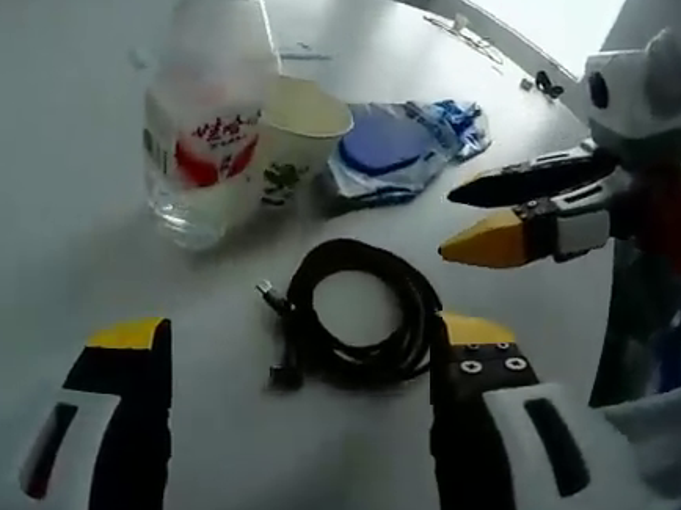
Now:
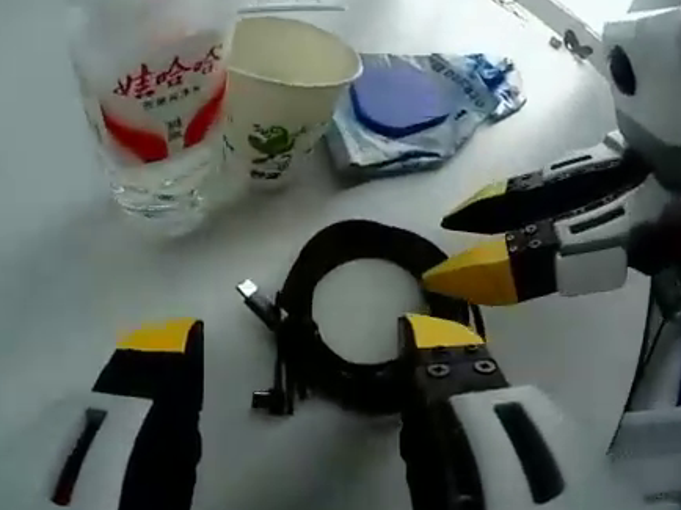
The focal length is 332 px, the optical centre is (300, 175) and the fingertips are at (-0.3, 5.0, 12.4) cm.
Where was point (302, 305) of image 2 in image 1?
[306, 301]
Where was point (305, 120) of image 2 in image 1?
[309, 160]
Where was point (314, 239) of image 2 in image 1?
[313, 251]
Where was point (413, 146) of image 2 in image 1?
[388, 183]
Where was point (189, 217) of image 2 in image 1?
[217, 231]
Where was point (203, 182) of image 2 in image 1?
[229, 205]
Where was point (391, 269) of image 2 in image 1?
[372, 278]
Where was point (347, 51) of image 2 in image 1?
[342, 107]
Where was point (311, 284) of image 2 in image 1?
[311, 286]
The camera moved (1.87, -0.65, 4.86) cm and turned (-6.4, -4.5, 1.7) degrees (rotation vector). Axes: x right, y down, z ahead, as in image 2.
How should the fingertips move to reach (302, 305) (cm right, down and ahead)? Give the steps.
In image 1: (306, 301)
Lens distortion: small
Without the rotation = (306, 301) rotated by (6.4, 4.5, -1.7) degrees = (335, 260)
Parallax in y = 260 - 305 = -45 px
Pixels from centre = 260 - 175 = 85 px
Depth = (focal length * move down - pixels from centre * move ahead) / parallax = (332 * (-0.65) - 85 * 4.86) / (-45) = (-215.8 - 413.1) / (-45) = -628.9 / (-45) = 14.0 cm
Right of the camera: about 0.1 cm
Down from the camera: about 5.8 cm
Offset = (right, down, depth) - fingertips = (0.1, 5.8, 14.0) - (-0.3, 5.0, 12.4) = (0.4, 0.8, 1.6) cm
Would the fingertips close on that exact spot? no
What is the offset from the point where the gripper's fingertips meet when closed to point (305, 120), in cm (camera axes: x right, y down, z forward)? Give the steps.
In image 1: (309, 160)
Lens distortion: small
Without the rotation = (309, 160) rotated by (6.4, 4.5, -1.7) degrees = (334, 122)
Parallax in x = 334 - 305 = 29 px
Pixels from centre = 334 - 300 = 34 px
Depth = (focal length * move right - pixels from centre * move ahead) / parallax = (332 * 1.87 - 34 * 4.86) / 29 = (620.84 - 165.24) / 29 = 455.6 / 29 = 15.7 cm
Right of the camera = (x - centre x) * depth / focal length = (305 - 300) * 15.7 / 332 = 0.2 cm
Down from the camera = (y - centre y) * depth / focal length = (120 - 175) * 15.7 / 332 = -2.6 cm
Offset = (right, down, depth) - fingertips = (0.2, -2.6, 15.7) - (-0.3, 5.0, 12.4) = (0.5, -7.6, 3.3) cm
Would the fingertips close on that exact spot? no
